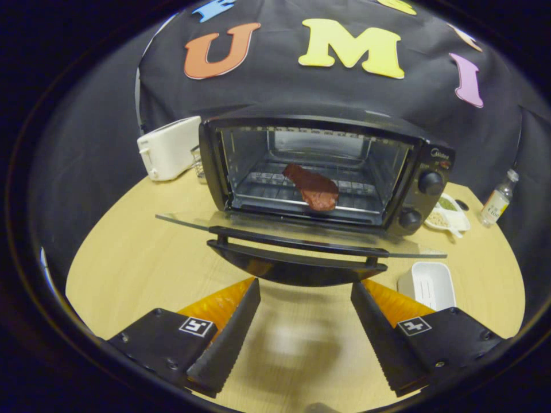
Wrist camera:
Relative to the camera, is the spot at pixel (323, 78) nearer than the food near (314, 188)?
No.
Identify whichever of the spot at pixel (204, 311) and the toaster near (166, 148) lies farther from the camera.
The toaster near (166, 148).
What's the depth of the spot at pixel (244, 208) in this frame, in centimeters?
30.4 centimeters.
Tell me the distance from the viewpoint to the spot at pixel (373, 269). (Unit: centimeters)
10.4 centimeters.
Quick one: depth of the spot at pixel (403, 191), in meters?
0.203 meters.
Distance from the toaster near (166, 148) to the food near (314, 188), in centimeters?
41.2 centimeters.
